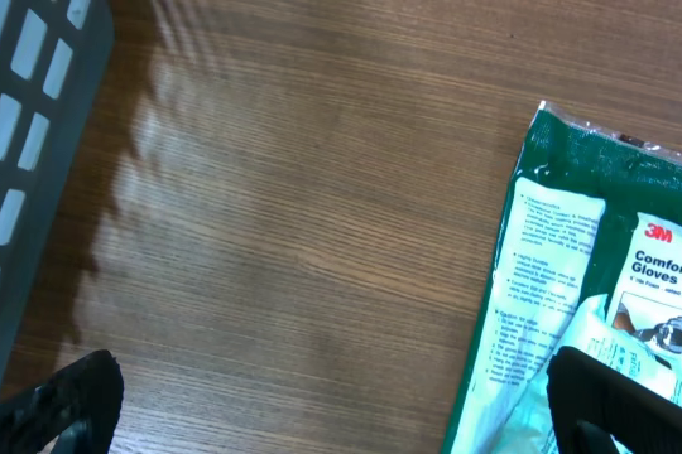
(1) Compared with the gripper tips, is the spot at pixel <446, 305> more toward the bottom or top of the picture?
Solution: The spot at pixel <446, 305> is nearer the top of the picture than the gripper tips.
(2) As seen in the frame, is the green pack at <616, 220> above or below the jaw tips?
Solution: The green pack at <616, 220> appears above the jaw tips in the frame.
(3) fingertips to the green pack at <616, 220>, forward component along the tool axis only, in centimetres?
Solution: Approximately 13.9 cm.
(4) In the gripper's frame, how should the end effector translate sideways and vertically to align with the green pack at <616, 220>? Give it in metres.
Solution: Shift 0.162 m to the right and 0.025 m down.
